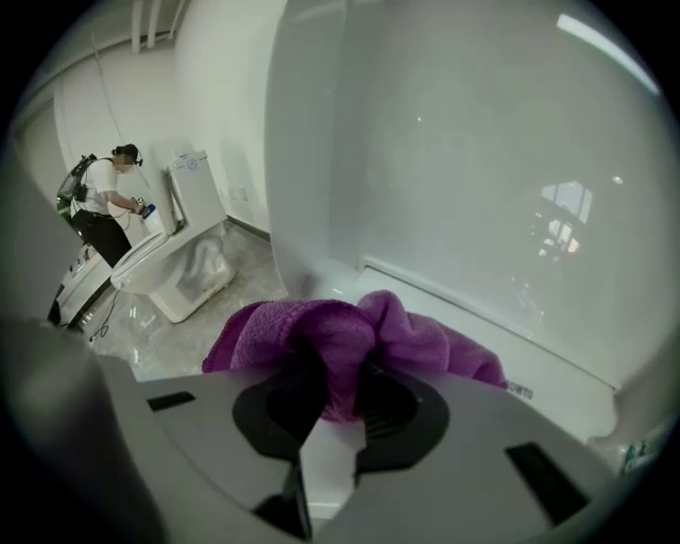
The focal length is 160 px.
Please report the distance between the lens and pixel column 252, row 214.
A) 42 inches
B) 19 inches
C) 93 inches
A
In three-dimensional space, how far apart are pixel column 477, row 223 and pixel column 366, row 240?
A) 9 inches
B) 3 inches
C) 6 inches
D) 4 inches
B
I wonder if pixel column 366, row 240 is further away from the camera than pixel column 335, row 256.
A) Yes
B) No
B
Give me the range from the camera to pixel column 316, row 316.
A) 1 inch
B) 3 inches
B
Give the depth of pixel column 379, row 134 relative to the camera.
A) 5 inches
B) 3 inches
B
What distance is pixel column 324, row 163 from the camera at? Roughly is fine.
4 inches.
